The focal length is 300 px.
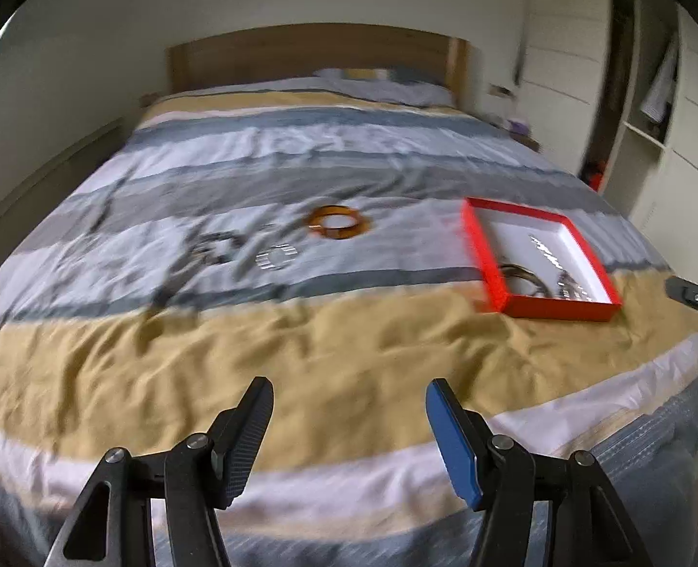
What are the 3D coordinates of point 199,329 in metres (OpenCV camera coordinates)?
(-0.150, 0.044, 0.271)

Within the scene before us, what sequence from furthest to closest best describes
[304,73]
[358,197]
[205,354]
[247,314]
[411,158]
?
1. [304,73]
2. [411,158]
3. [358,197]
4. [247,314]
5. [205,354]

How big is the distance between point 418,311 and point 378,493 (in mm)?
181

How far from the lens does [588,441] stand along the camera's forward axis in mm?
177

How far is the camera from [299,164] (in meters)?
0.578

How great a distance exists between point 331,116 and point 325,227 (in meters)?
0.797

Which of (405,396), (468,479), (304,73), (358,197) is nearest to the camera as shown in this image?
(468,479)

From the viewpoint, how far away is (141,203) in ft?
1.537

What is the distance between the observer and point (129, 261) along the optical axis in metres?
0.339

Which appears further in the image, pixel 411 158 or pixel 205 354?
pixel 411 158

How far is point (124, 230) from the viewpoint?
401mm

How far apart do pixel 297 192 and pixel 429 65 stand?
1.703 metres

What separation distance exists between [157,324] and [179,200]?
0.981 feet

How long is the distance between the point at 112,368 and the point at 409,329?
0.304 m

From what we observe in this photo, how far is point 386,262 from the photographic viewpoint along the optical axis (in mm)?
352

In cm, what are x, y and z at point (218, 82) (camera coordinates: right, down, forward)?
(-78.1, -123.4, 137.9)

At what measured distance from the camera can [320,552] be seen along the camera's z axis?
0.403ft

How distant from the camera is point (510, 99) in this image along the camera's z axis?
166.5 centimetres

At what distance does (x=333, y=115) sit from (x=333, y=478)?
114.1cm

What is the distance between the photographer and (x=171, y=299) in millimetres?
293

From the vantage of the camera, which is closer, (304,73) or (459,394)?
(459,394)

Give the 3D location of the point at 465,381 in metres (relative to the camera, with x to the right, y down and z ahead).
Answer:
(0.102, 0.084, 0.236)

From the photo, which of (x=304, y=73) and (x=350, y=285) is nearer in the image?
(x=350, y=285)
